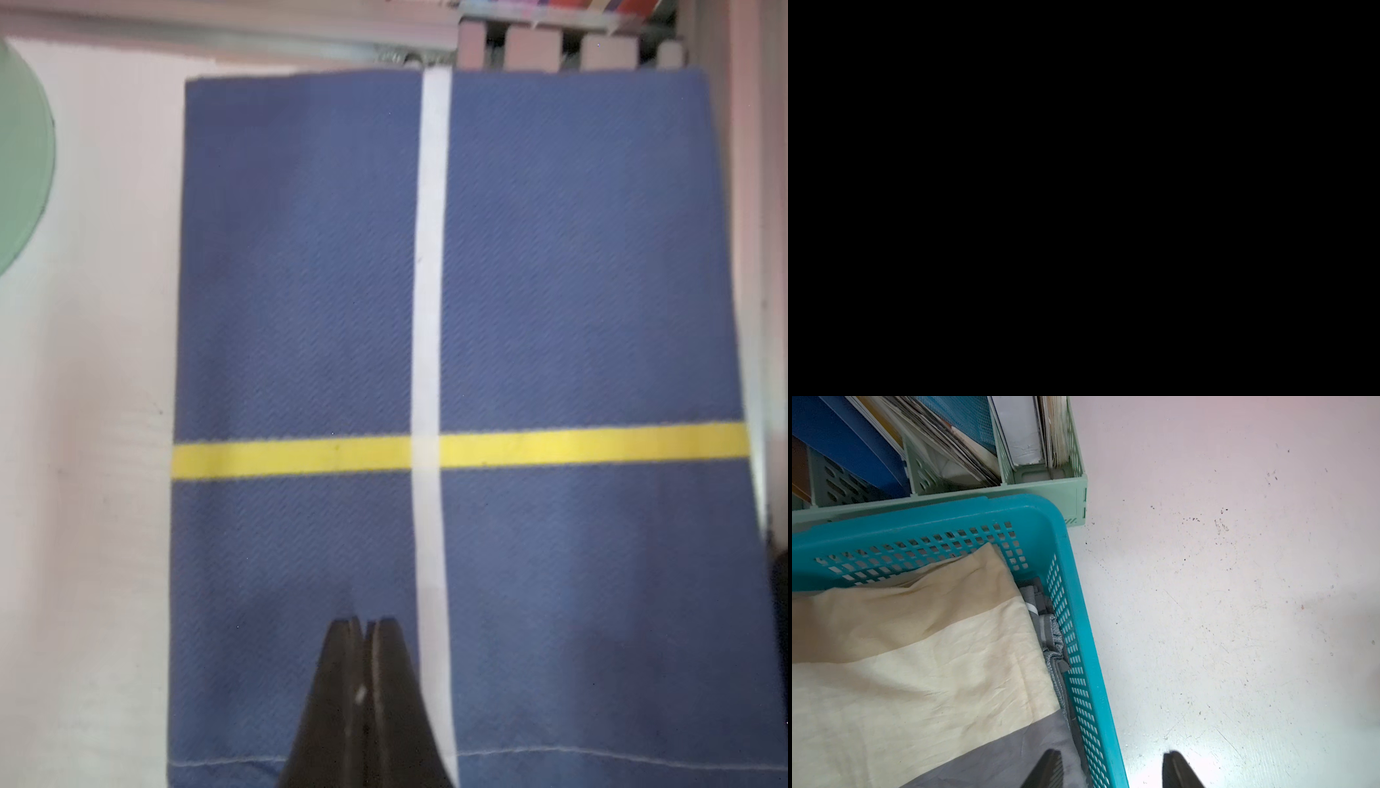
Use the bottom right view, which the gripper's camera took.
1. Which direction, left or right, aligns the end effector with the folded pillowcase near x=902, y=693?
left
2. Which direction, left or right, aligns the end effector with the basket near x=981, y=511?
left
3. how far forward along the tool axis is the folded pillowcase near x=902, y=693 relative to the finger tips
approx. 4.4 in
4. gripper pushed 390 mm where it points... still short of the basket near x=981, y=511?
no
